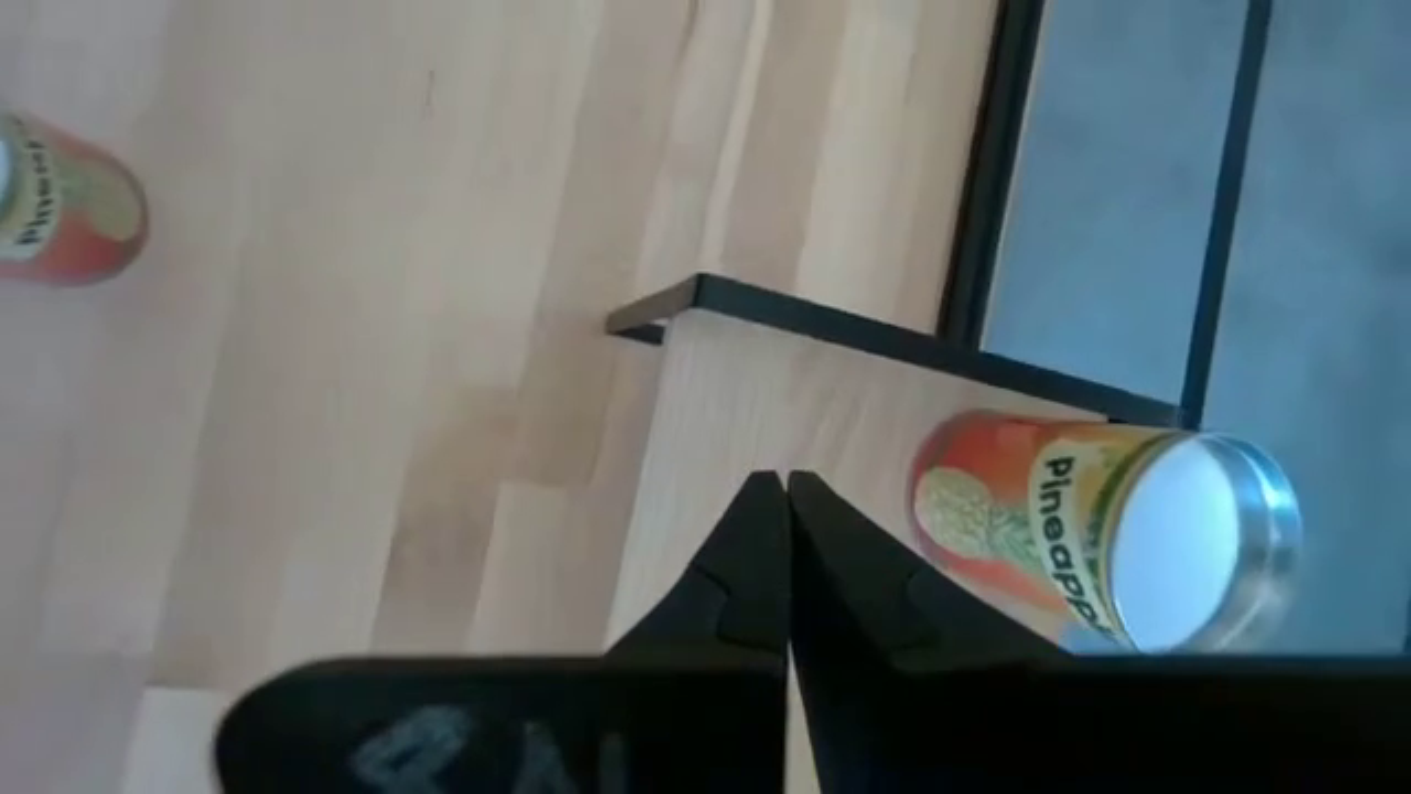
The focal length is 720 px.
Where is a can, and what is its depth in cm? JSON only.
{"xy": [1129, 526], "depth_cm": 19.3}
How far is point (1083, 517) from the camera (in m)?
0.20
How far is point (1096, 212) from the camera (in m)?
1.51
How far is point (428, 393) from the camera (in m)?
0.37
